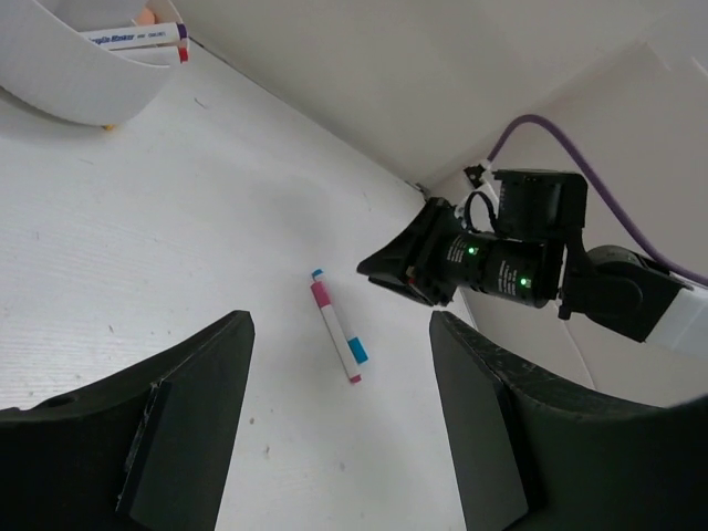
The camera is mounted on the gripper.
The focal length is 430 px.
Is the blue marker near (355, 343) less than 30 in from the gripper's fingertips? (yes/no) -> Yes.
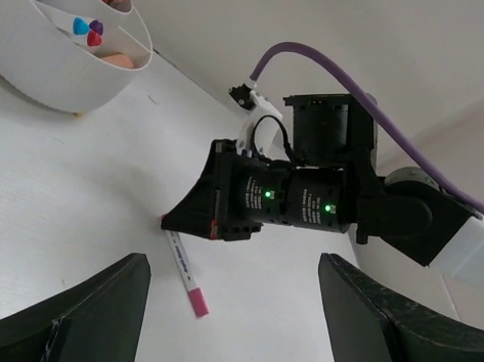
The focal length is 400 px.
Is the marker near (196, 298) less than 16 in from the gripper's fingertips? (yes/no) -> Yes.
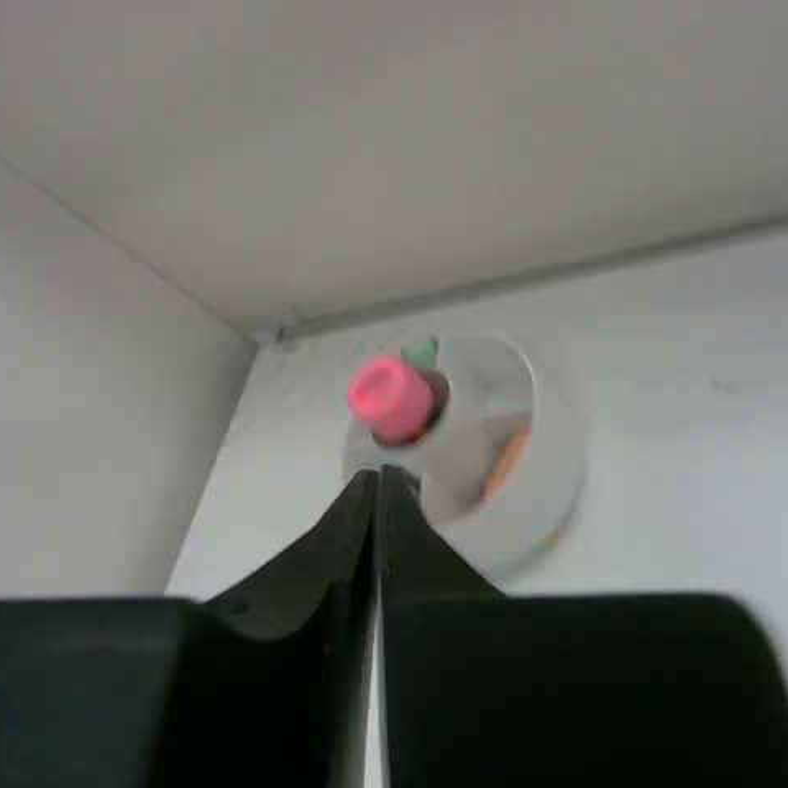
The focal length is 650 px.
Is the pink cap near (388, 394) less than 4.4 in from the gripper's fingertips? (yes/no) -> No.
